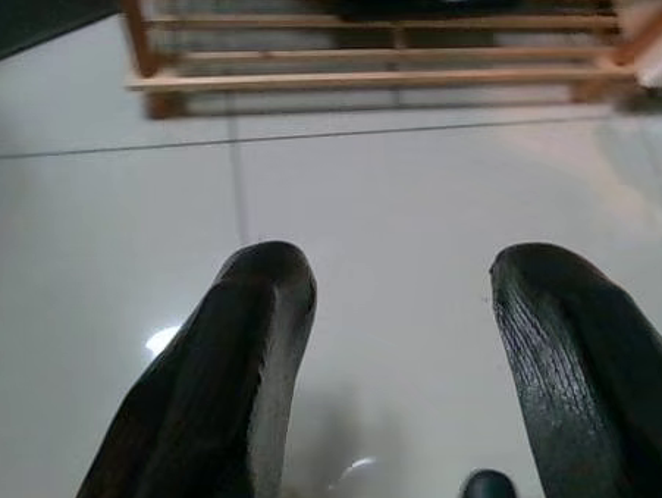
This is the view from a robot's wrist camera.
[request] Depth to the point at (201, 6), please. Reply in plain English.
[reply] Its depth is about 80.1 cm.
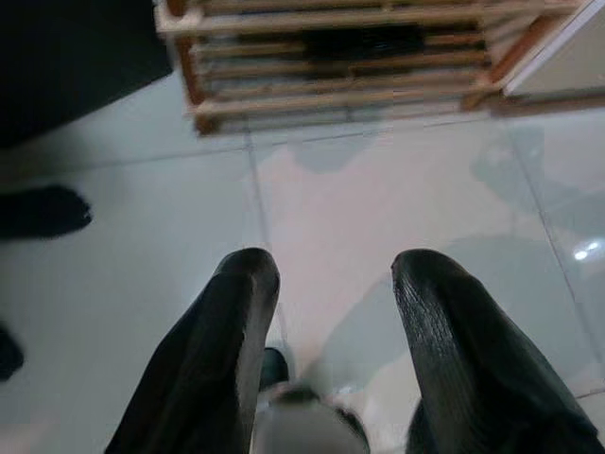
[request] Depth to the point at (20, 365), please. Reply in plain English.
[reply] Its depth is about 63.7 cm.
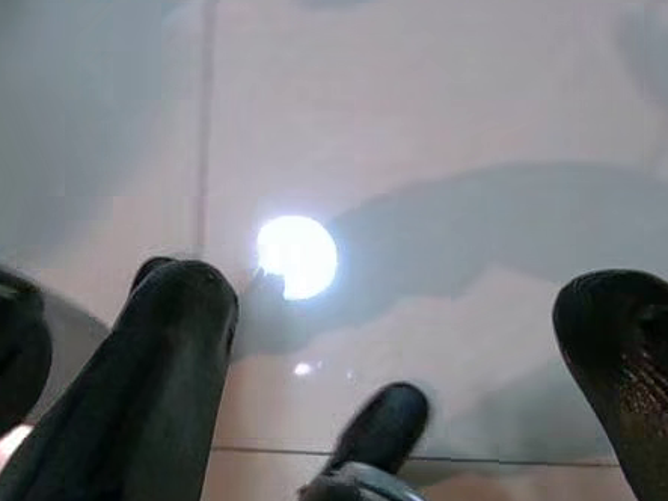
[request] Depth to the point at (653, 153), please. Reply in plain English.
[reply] Its depth is about 64.0 cm.
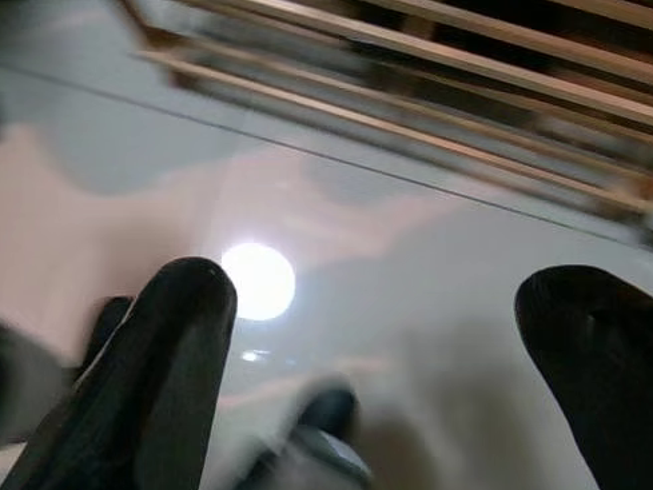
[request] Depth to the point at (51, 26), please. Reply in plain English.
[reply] Its depth is about 83.8 cm.
